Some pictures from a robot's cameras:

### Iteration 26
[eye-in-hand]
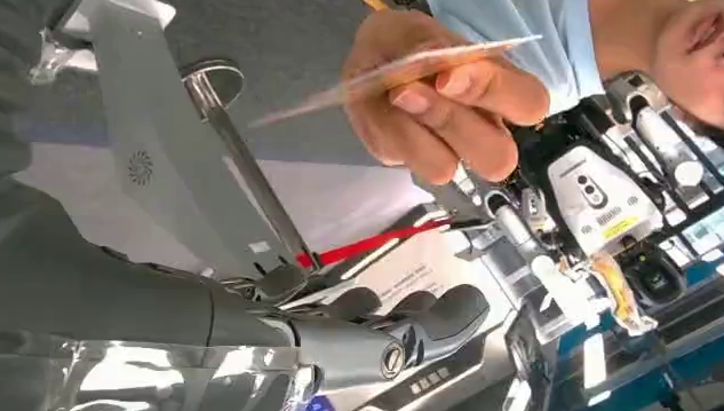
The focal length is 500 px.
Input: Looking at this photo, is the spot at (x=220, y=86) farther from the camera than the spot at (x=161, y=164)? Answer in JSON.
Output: {"result": true}
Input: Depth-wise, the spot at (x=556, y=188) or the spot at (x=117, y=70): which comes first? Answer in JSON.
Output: {"result": "spot at (x=117, y=70)"}
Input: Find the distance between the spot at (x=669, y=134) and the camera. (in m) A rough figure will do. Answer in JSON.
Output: {"result_m": 1.7}
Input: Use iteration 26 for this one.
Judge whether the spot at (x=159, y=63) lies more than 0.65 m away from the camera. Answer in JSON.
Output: {"result": true}

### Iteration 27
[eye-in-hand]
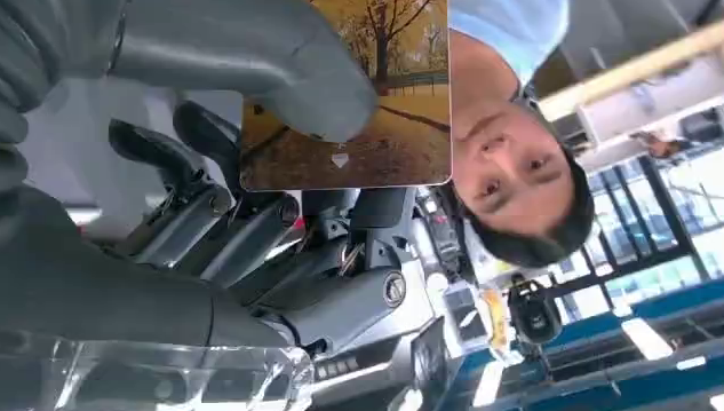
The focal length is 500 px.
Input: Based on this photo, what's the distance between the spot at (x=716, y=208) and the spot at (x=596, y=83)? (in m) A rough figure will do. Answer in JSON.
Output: {"result_m": 3.4}
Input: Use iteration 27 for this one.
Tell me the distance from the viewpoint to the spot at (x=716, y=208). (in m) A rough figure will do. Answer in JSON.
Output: {"result_m": 4.7}

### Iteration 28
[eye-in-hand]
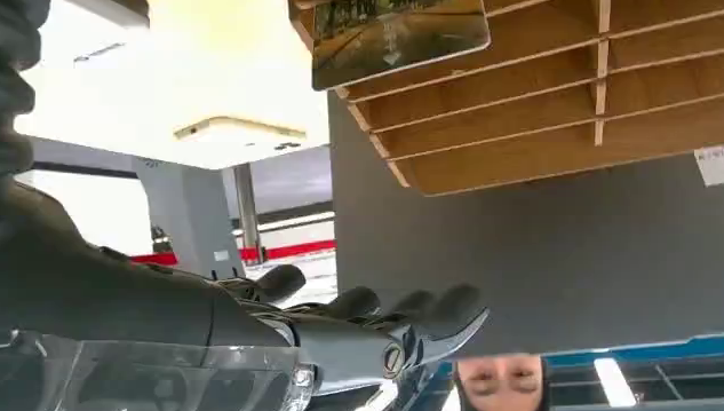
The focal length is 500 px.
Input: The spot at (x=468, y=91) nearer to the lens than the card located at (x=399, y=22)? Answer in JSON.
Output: {"result": false}
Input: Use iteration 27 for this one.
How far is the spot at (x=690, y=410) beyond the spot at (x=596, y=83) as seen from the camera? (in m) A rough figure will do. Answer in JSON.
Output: {"result_m": 0.6}
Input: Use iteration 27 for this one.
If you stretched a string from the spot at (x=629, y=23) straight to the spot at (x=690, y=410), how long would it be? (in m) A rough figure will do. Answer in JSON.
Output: {"result_m": 2.3}

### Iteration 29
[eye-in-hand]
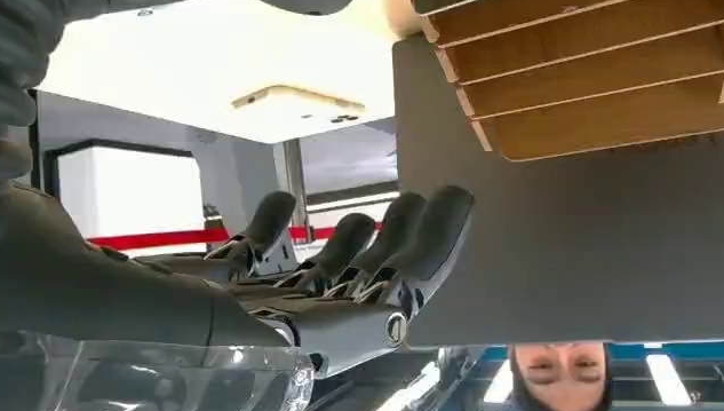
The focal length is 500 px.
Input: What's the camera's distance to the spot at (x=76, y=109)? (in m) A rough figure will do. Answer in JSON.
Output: {"result_m": 2.6}
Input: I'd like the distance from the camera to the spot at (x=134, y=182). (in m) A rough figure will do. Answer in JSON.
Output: {"result_m": 3.1}

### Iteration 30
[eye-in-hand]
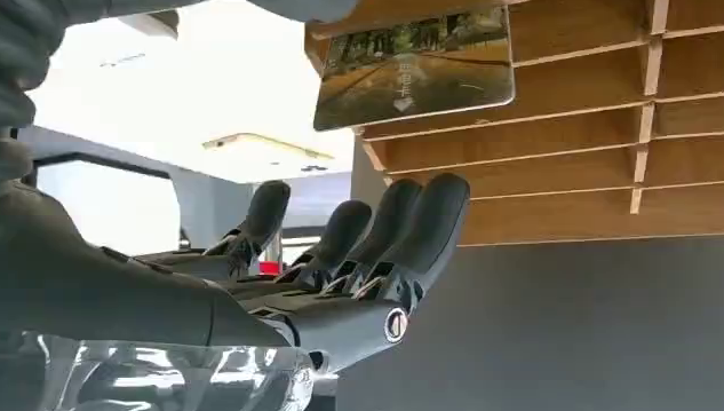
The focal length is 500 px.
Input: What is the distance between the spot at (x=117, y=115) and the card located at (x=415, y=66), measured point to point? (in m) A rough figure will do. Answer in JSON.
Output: {"result_m": 0.4}

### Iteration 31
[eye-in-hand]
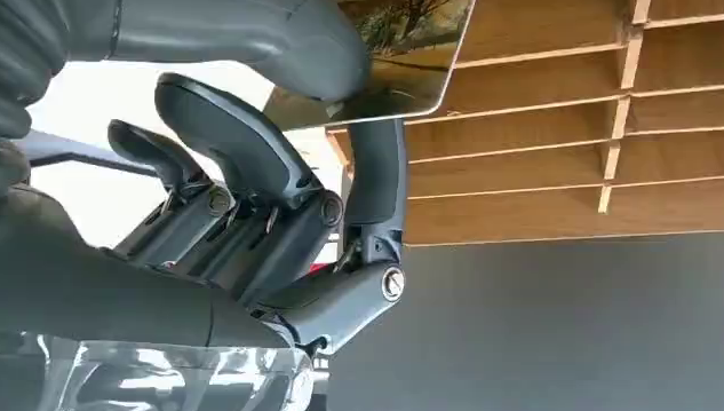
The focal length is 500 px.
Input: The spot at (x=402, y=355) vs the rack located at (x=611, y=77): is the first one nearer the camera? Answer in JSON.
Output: {"result": false}
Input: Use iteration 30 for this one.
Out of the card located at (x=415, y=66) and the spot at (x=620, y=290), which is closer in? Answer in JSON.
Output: {"result": "card located at (x=415, y=66)"}
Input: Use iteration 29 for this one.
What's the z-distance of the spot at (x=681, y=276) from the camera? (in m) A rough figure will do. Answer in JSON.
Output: {"result_m": 0.3}
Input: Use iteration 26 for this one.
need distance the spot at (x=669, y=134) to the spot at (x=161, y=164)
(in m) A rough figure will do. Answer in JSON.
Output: {"result_m": 1.6}
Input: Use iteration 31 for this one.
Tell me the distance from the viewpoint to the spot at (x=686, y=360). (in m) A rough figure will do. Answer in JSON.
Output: {"result_m": 0.3}
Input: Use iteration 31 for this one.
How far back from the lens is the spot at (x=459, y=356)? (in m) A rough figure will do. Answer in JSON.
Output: {"result_m": 0.3}
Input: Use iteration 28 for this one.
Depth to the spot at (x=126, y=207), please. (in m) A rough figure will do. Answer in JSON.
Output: {"result_m": 3.2}
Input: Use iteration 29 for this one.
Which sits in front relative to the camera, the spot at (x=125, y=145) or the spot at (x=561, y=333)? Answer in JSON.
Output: {"result": "spot at (x=561, y=333)"}
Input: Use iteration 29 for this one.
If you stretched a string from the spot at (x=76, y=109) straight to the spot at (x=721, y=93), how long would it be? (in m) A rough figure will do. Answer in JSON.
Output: {"result_m": 2.9}
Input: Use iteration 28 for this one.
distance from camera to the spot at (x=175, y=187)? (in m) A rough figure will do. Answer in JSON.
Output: {"result_m": 1.5}
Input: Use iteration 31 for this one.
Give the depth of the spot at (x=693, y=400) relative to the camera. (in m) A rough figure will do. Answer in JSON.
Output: {"result_m": 0.3}
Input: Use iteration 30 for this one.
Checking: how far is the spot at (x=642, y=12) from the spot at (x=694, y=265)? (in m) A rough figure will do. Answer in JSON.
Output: {"result_m": 0.2}
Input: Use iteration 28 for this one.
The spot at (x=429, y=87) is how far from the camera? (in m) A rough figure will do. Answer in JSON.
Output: {"result_m": 0.2}
